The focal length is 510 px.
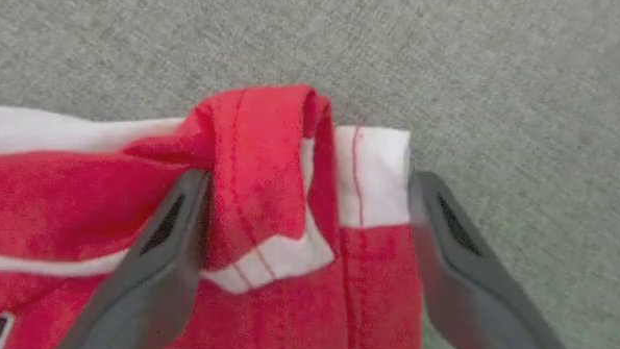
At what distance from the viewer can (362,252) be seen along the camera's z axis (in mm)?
119

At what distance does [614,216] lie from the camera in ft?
0.456

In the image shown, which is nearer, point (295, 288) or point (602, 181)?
point (295, 288)

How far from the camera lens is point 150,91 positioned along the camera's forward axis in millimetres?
123

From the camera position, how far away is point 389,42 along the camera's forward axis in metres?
0.134

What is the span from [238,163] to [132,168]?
0.87 inches

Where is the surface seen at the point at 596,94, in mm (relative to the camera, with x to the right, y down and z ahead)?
(81, -22, 142)

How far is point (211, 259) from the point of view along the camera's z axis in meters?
0.107

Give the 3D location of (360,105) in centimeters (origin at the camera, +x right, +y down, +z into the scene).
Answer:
(1.3, -1.8, 13.0)

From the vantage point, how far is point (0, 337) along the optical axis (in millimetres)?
105

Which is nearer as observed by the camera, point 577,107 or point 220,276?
point 220,276

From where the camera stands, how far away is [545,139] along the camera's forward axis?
0.453ft

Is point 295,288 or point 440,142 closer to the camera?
point 295,288

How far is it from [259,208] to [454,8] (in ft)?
0.263

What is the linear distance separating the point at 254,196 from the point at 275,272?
0.70 inches

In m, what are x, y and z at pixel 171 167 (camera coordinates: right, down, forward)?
(-0.029, -0.002, 0.107)

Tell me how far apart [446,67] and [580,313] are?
7.2 cm

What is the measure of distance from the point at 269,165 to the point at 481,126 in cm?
6.4

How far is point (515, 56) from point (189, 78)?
0.088 m

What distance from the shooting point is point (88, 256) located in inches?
4.21

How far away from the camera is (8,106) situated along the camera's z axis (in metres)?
0.117
